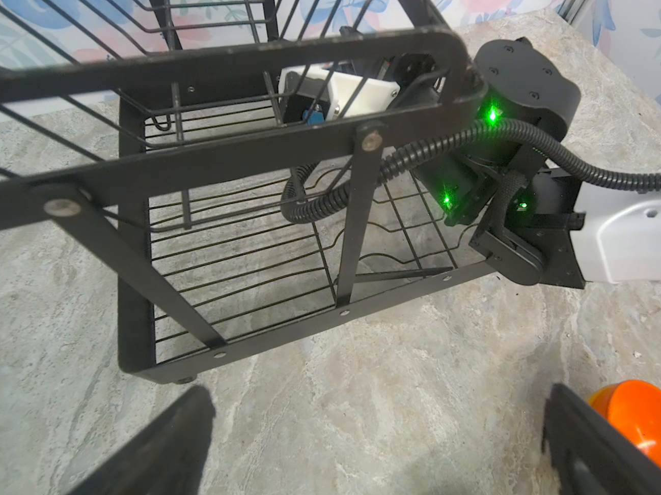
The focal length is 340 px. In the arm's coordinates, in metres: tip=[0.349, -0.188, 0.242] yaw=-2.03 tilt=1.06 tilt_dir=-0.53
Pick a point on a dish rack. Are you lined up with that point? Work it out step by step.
Dish rack: pixel (161, 162)
Spot straight below the gripper: (340, 438)
Error right in the picture ≈ -0.068 m
Error up in the picture ≈ 0.059 m
Picture right, in the arm's axes = (cos(yaw), sin(yaw)) = (cos(-2.03), sin(-2.03)) = (-0.443, -0.896)
Picture up, in the arm's axes = (-sin(yaw), cos(yaw)) = (0.896, -0.443)
Move = error right × picture right + error up × picture up = -0.068 × (-0.443, -0.896) + 0.059 × (0.896, -0.443) = (0.083, 0.035) m
Goal = tip + move = (0.349, -0.188) + (0.083, 0.035) = (0.432, -0.153) m
Length of the move = √(0.083² + 0.035²) = 0.090 m
Lined up (within 0.02 m)? 0.090 ≥ 0.02, so no
